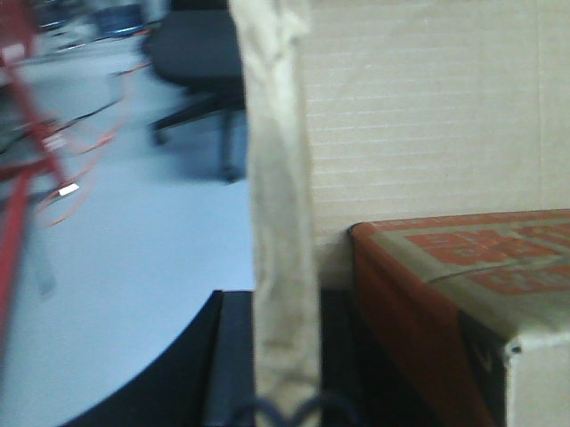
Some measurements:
Input: I'm checking: the point at (x=439, y=137) further than 60 centimetres from the camera?
A: Yes B: No
Output: B: No
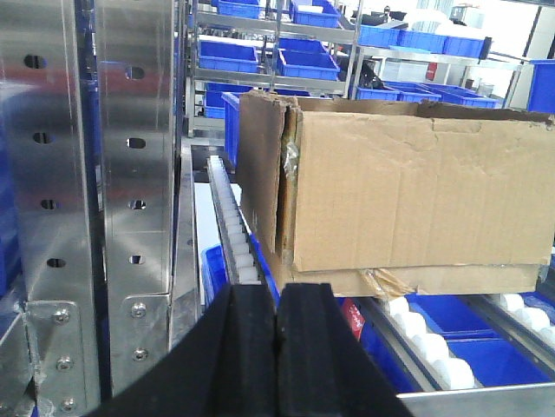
Input: I'm checking: the point at (x=522, y=195) further than 60 centimetres from the camera?
A: No B: Yes
Output: A: No
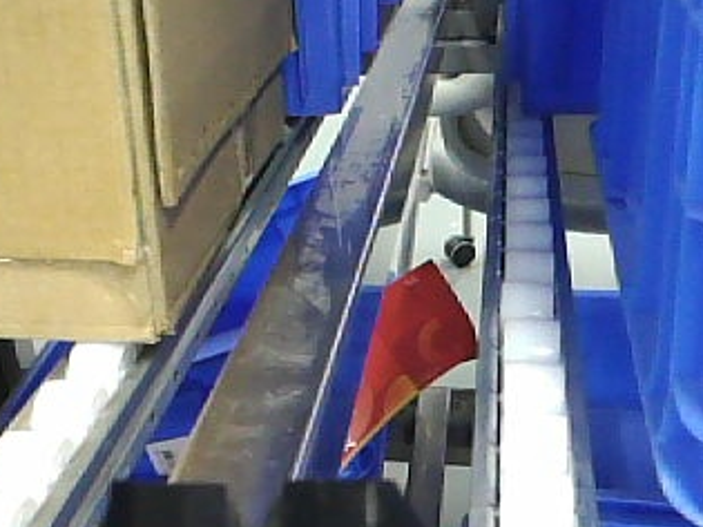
Input: I'm checking: the point at (x=85, y=461) further than 67 centimetres from the camera?
A: Yes B: No
Output: B: No
